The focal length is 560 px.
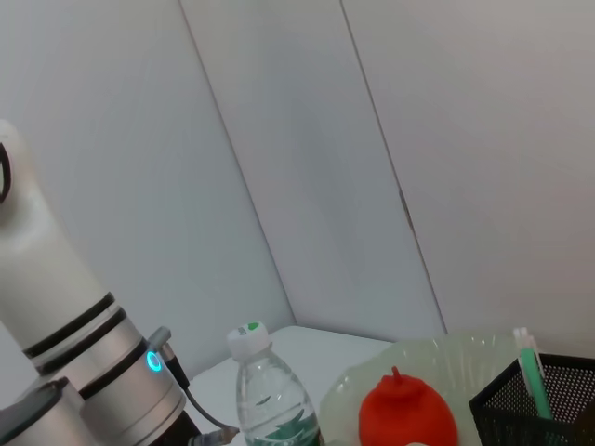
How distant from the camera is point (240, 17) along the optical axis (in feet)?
2.69

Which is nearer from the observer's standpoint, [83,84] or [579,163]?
[579,163]

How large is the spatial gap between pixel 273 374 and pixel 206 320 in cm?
53.5

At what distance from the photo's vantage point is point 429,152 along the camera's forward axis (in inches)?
23.62

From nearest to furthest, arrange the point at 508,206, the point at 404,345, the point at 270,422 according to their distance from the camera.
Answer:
1. the point at 270,422
2. the point at 508,206
3. the point at 404,345

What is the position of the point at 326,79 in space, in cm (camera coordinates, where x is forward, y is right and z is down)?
(70.1, 2.8, -18.0)

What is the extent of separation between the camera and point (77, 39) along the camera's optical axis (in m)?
0.86

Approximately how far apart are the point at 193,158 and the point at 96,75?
0.637 feet

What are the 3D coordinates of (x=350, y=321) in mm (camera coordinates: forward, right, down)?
(869, 72, 151)

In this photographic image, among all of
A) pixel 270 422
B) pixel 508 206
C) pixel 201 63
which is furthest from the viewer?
pixel 201 63

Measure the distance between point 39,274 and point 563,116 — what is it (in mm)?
421

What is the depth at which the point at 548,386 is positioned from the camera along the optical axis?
38.7 cm

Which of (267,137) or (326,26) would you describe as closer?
(326,26)

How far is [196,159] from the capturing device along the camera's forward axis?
95.4 centimetres

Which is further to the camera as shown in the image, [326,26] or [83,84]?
[83,84]

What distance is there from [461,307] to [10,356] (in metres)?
0.62

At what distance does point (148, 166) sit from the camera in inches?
35.81

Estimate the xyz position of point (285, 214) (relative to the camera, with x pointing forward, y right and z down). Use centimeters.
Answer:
(91.7, -3.0, -1.6)

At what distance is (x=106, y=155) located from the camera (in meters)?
0.88

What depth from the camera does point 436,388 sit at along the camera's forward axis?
0.59m

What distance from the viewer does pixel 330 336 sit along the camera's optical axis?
35.07 inches

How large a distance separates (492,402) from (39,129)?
72.6 cm

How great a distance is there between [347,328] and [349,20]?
46.5cm
